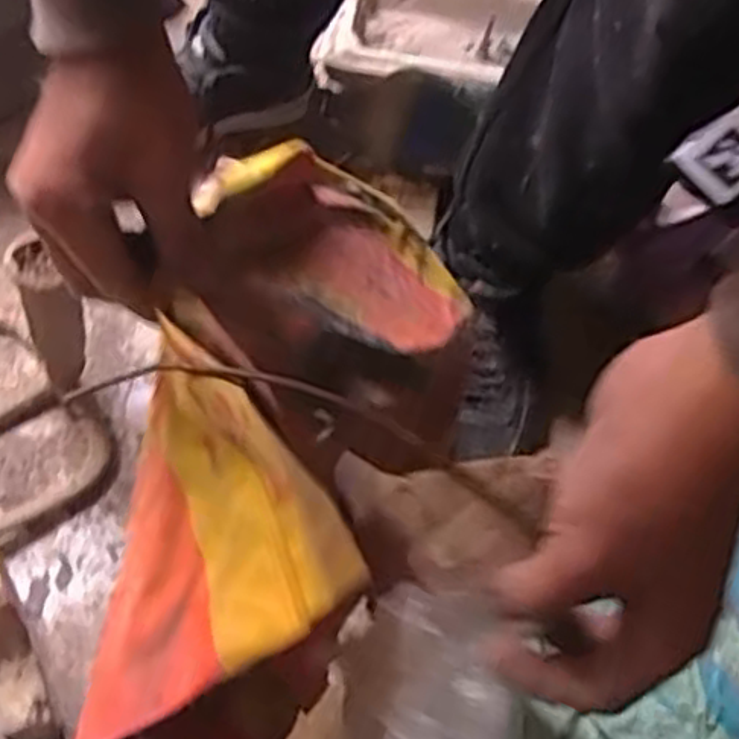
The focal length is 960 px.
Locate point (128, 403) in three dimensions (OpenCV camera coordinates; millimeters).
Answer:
(-206, 27, 799)

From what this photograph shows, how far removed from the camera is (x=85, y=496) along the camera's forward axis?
2.527 feet

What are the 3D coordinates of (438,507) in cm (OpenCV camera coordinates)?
(2.5, 5.2, 38.2)

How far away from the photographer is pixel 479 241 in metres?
0.744

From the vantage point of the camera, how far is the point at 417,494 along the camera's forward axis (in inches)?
15.11

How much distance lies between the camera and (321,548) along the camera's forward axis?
0.382 meters

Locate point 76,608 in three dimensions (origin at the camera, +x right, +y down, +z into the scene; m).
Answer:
(-0.226, 0.180, 0.729)

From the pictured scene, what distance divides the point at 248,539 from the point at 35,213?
0.166 meters

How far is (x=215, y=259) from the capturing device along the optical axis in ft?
1.496

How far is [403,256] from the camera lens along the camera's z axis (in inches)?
24.23

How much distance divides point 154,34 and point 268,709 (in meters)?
0.378

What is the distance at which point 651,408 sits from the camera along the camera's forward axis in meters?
0.325

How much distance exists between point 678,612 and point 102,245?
0.263 metres

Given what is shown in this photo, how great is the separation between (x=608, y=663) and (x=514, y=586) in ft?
0.137

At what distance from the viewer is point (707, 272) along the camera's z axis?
775mm

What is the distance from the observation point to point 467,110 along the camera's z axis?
0.905m
